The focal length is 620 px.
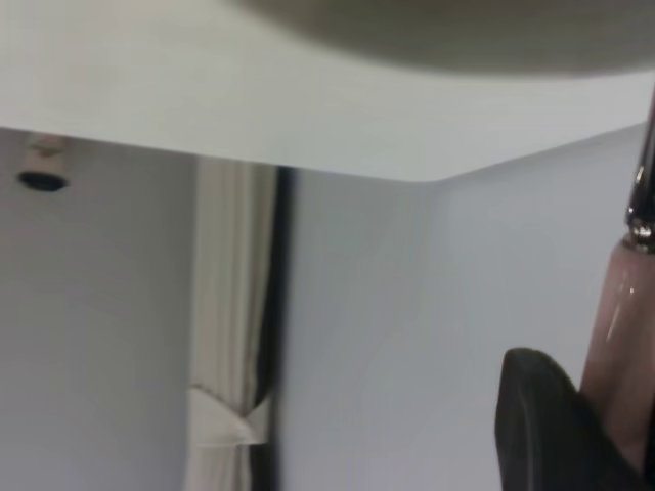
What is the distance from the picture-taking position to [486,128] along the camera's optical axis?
1.489 feet

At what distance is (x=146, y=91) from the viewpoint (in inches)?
15.97

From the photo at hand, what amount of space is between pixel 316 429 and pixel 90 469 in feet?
2.071

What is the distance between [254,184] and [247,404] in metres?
0.439

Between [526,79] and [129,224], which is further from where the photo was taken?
[129,224]

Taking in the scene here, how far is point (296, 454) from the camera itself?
1143 millimetres

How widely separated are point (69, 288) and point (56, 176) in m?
0.243

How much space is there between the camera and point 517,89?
36.9 cm

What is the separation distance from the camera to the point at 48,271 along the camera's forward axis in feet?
4.446

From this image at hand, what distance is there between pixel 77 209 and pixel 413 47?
1.218 metres

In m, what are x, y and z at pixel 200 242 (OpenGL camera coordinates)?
(-0.275, 0.021, -1.283)

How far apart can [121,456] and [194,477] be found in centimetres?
20.5

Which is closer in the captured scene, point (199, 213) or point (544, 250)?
point (544, 250)

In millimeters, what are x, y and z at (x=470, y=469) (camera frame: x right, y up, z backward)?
(133, -213, -621)

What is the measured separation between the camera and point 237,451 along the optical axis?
1268 millimetres

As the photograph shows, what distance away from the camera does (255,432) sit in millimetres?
1259

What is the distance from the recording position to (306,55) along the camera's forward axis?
332 millimetres

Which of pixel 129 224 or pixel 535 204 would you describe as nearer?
pixel 535 204

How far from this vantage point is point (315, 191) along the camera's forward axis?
1.082 metres

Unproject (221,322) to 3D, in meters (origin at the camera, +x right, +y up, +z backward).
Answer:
(-0.226, -0.140, -1.253)

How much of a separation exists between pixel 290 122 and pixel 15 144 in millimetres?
1093

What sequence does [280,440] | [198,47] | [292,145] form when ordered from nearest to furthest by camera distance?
[198,47] → [292,145] → [280,440]

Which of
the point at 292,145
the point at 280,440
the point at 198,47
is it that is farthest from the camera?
the point at 280,440
